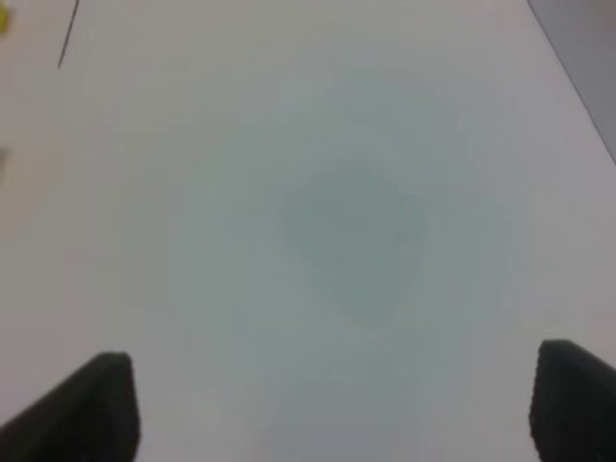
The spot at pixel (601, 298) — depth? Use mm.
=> I'd estimate 419 mm.
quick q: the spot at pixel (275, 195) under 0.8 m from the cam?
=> yes
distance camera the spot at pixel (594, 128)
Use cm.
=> Its depth is about 53.3 cm.
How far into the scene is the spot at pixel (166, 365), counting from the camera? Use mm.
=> Its depth is about 372 mm.
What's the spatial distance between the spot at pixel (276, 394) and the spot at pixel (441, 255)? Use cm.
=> Somewhere around 16.2 cm.
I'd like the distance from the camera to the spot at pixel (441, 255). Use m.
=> Estimated at 0.436 m.
